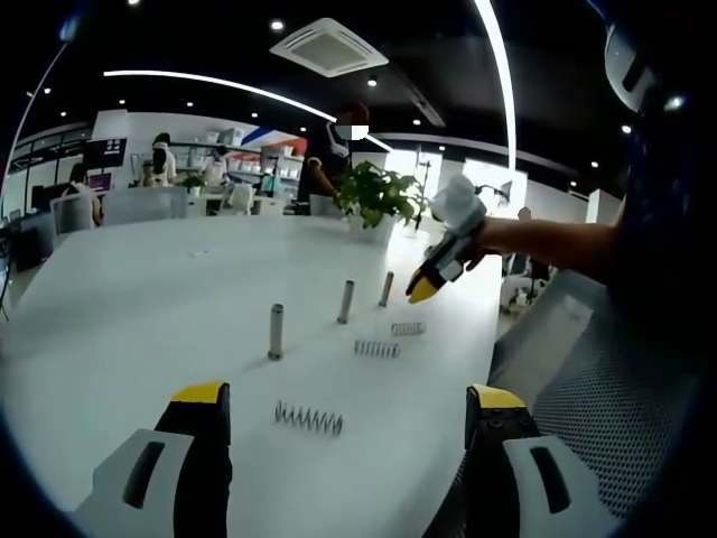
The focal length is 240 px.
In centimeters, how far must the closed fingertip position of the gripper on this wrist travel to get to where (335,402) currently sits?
8.7

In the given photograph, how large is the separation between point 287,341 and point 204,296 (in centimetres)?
16.1

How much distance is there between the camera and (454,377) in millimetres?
240

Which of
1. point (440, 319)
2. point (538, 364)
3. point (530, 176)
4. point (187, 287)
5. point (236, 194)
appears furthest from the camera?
point (530, 176)

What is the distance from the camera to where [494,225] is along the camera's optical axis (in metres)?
0.287

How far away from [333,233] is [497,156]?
4.906 m

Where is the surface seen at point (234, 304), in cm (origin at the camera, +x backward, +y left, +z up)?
(-30.3, 16.8, -3.7)

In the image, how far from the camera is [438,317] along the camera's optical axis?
0.389 m

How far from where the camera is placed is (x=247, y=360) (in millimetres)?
209

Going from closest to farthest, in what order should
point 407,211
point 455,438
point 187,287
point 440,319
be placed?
point 455,438, point 187,287, point 440,319, point 407,211

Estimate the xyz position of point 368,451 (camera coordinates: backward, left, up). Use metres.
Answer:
(-0.142, -0.010, -0.128)

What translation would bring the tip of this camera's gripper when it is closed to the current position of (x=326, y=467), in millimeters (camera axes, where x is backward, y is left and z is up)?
(-7, 22, -71)

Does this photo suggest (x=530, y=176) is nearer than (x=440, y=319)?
No

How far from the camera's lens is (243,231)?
0.778 metres

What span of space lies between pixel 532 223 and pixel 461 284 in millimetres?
374

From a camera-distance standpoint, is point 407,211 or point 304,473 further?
point 407,211

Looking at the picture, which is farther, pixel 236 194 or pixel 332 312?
pixel 236 194

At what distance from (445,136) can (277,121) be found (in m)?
3.504

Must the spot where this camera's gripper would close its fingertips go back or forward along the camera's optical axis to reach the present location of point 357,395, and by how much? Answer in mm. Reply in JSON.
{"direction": "forward", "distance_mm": 83}

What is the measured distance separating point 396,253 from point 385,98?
4008 millimetres

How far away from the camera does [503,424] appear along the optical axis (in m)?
0.063

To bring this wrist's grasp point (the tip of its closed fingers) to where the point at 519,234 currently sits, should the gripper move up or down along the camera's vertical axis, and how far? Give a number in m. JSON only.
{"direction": "up", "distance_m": 0.119}

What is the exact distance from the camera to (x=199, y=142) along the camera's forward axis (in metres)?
3.186

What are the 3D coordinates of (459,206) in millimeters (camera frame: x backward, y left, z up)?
(-285, -141, 95)

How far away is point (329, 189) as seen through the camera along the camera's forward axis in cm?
139.5

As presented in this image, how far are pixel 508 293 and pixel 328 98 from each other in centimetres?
446.5

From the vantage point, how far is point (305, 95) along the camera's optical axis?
3.341 m
